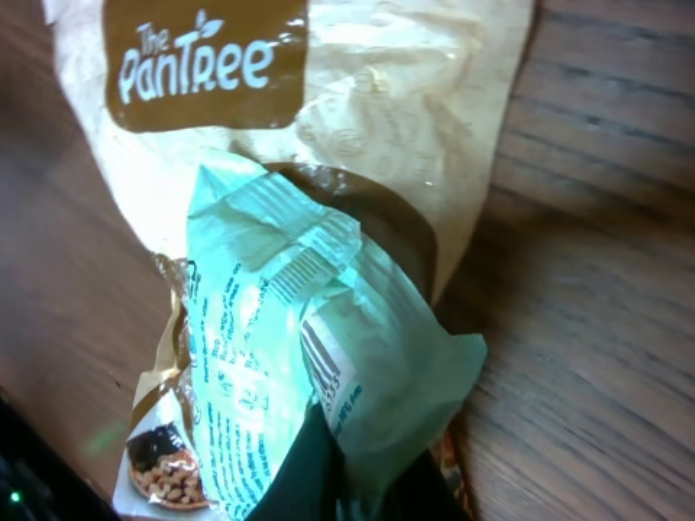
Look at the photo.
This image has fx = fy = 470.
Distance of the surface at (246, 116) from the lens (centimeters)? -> 12.7
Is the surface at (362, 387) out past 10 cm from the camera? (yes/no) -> No.
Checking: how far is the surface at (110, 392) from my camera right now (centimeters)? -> 30.0
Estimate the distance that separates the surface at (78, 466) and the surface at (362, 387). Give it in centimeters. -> 42.7
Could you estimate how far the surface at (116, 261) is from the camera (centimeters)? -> 23.1
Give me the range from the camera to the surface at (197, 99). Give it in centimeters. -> 13.3
